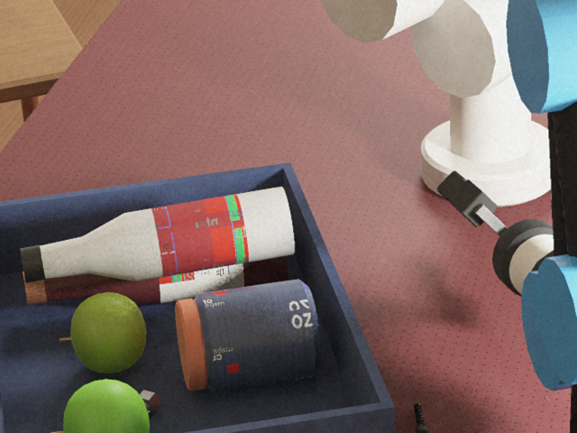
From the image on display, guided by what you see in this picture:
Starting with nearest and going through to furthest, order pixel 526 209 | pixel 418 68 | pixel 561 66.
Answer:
pixel 561 66 → pixel 526 209 → pixel 418 68

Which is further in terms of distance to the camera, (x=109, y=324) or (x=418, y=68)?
(x=418, y=68)

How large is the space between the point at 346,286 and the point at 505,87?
25.1 centimetres

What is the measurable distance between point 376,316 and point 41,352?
0.966 feet

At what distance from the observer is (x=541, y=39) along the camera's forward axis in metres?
1.272

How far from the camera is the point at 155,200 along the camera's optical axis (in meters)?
1.764

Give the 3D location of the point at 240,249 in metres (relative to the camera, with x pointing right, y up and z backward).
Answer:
(-0.041, -0.028, -1.636)

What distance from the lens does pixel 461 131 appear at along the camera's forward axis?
184.6cm

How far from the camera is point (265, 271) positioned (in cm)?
169.5

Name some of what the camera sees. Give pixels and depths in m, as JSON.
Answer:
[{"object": "bottle", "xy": [173, 240], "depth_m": 1.624}]

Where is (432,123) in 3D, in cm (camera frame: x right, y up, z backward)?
(15.0, 9.7, -200.0)

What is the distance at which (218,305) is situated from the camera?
1.558 meters

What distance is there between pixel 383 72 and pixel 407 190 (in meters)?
0.267

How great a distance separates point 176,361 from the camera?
5.363 ft

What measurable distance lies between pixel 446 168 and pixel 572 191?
1.758ft

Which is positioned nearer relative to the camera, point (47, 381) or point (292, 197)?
point (47, 381)

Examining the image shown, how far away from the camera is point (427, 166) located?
73.42 inches

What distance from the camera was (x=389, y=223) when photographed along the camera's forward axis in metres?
1.826
